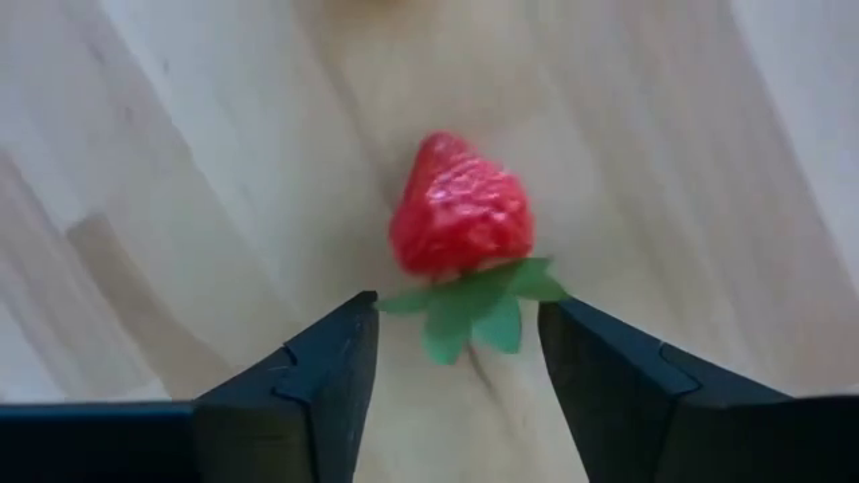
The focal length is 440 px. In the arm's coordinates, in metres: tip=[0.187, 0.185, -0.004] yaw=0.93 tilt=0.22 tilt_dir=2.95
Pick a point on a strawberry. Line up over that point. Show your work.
Strawberry: pixel (461, 224)
Where the gripper would land: (468, 308)
Offset right in the picture ≈ -0.002 m
Offset up in the picture ≈ 0.024 m
Picture right, in the arm's axes = (cos(yaw), sin(yaw)) = (cos(0.93), sin(0.93)) = (0.598, 0.802)
Picture up, in the arm's axes = (-sin(yaw), cos(yaw)) = (-0.802, 0.598)
Move = offset right × picture right + offset up × picture up = -0.002 × (0.598, 0.802) + 0.024 × (-0.802, 0.598) = (-0.020, 0.013) m
Target = tip + move = (0.187, 0.185) + (-0.020, 0.013) = (0.167, 0.198) m
Distance to move = √((-0.020)² + 0.013²) = 0.024 m
Lined up to begin with (within 0.02 m)? 0.024 ≥ 0.02, so no
